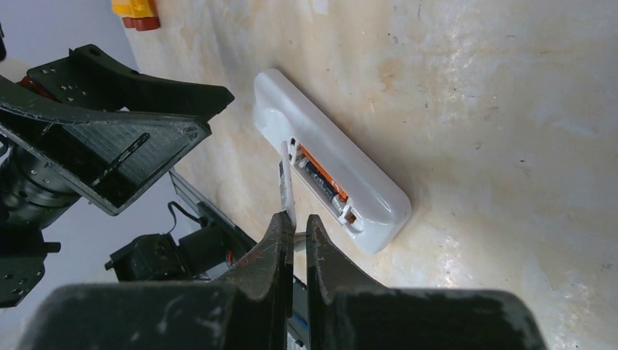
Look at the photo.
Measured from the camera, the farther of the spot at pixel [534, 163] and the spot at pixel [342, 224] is the spot at pixel [342, 224].
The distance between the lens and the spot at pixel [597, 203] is 9.7 cm.
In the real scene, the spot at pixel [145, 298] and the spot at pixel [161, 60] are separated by 47.9 cm, point to point.
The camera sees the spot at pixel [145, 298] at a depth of 3.3 cm.
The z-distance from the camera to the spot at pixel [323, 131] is 17.5 cm.
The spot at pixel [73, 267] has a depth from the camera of 65.5 cm.
